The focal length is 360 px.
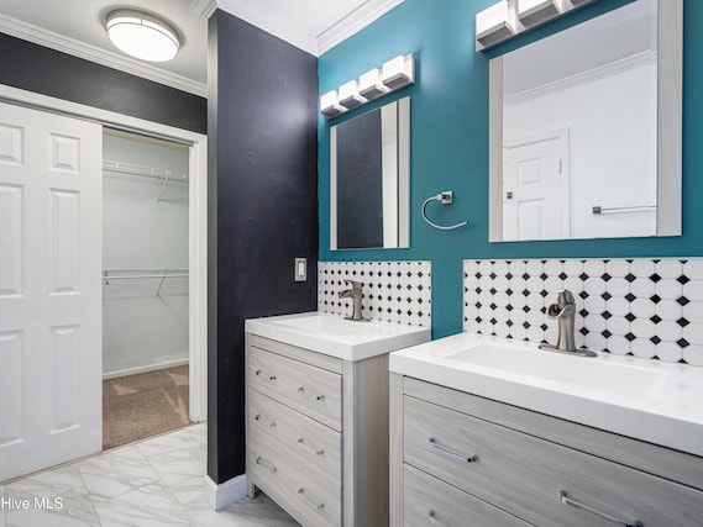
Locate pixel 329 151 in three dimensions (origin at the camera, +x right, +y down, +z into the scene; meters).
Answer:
(-0.14, -0.67, 2.13)

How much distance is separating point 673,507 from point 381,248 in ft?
4.49

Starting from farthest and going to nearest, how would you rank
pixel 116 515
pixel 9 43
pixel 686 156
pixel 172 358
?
pixel 172 358, pixel 9 43, pixel 116 515, pixel 686 156

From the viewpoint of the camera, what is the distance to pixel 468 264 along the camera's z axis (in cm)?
150

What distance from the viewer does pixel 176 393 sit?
10.6ft

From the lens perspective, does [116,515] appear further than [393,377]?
Yes

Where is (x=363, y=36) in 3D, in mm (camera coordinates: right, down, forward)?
(65, -1235, 1938)

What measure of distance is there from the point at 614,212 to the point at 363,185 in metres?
1.13

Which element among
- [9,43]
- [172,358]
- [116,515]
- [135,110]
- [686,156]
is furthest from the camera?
[172,358]

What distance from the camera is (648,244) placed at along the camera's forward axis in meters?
1.09

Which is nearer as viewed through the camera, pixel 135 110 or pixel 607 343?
pixel 607 343

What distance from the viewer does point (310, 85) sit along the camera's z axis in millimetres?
2180

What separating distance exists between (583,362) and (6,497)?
8.80ft

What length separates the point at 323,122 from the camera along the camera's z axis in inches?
85.8

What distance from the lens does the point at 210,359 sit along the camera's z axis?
71.0 inches

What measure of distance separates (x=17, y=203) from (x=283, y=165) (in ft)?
4.91

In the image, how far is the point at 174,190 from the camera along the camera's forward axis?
4.09 metres

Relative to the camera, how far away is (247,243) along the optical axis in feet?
6.19

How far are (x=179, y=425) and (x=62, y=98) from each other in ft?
7.47

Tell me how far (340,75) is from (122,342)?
11.4 ft

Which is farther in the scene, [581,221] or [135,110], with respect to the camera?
[135,110]

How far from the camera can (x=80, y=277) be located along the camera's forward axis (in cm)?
216

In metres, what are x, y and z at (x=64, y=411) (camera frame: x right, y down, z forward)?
(-1.71, 0.88, 2.10)
